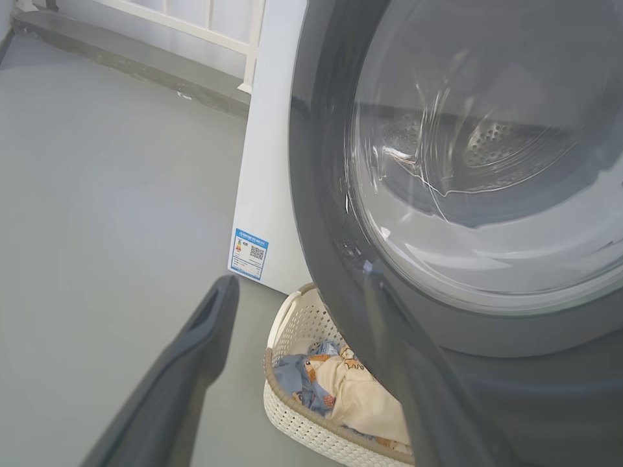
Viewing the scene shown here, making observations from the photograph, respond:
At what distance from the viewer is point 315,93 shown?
36.8 centimetres

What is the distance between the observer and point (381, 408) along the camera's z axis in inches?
17.57

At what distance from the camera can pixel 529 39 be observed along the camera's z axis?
1.108 feet

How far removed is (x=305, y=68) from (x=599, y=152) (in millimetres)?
359

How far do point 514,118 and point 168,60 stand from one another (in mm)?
1292

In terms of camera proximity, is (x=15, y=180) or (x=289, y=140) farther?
(x=15, y=180)

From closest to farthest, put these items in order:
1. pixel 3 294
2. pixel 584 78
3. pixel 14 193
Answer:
pixel 584 78 < pixel 3 294 < pixel 14 193

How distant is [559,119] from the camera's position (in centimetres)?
37.2

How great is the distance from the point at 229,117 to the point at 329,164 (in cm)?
90.9

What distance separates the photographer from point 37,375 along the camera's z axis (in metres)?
0.429

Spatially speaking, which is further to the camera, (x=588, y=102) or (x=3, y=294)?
(x=3, y=294)

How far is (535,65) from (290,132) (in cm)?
29.2

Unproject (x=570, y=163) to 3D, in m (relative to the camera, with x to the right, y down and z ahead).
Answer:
(0.321, -0.086, 0.388)

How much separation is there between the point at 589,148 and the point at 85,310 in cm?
74.9

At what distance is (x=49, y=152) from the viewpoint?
2.497 ft

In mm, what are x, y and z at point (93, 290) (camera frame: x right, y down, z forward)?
(-373, 99, 544)

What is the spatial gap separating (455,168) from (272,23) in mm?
302

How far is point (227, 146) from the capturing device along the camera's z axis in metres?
1.020

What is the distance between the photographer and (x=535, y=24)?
12.82 inches

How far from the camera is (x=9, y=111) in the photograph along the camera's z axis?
83.5 cm

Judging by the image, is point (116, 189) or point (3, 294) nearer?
point (3, 294)

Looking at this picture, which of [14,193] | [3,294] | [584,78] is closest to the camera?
[584,78]

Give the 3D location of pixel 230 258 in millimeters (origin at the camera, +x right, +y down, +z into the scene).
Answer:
(-153, 48, 608)
